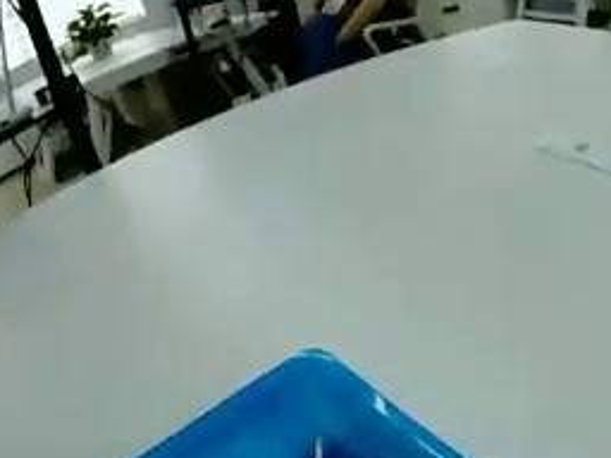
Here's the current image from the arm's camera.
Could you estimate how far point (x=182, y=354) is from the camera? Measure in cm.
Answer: 29.0 cm.
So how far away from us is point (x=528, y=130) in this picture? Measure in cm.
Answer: 45.6 cm.
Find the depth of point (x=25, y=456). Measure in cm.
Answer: 24.0 cm.
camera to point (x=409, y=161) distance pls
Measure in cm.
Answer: 44.3 cm.
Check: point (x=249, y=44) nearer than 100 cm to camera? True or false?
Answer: False.
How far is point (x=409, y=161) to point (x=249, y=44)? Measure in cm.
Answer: 190.1 cm.
